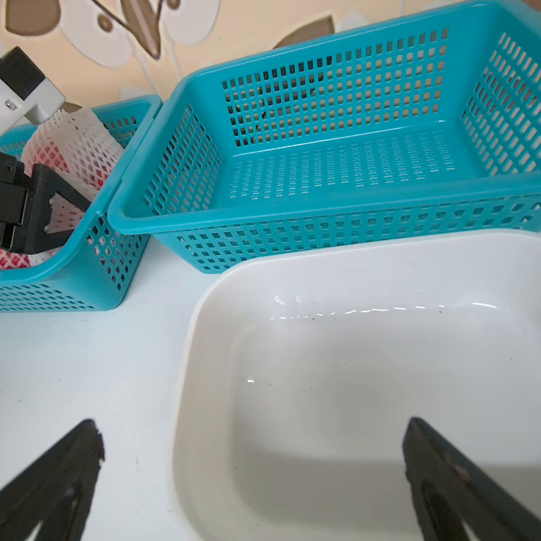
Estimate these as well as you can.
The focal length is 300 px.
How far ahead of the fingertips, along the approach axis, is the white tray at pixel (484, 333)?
111 mm
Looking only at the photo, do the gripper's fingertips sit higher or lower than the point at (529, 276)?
lower
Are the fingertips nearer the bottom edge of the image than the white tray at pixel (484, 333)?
yes
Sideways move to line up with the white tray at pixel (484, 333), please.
168 mm to the right
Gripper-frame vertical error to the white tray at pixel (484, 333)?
48 mm down
